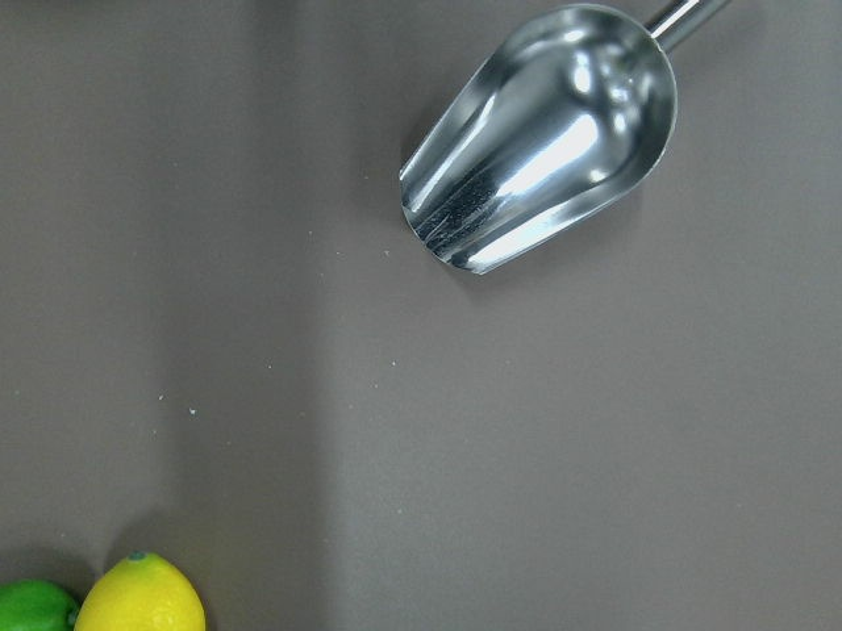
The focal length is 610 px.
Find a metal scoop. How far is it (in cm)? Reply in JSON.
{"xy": [547, 138], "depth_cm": 31.4}
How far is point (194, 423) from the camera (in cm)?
34.8
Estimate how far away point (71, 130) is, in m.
0.33
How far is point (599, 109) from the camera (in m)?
0.31
